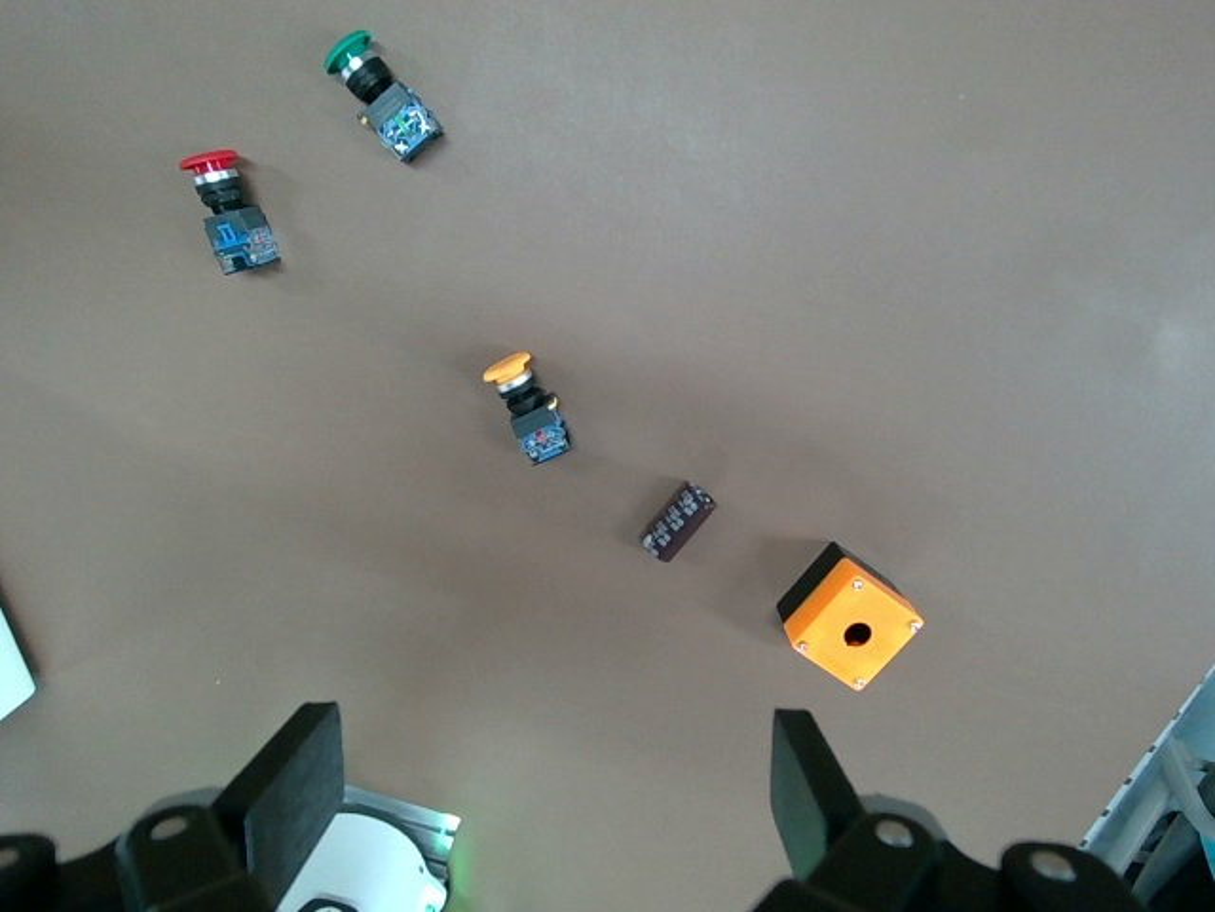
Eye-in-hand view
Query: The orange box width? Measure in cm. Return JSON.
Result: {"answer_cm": 9.1}
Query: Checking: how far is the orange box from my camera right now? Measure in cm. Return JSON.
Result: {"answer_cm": 56.2}
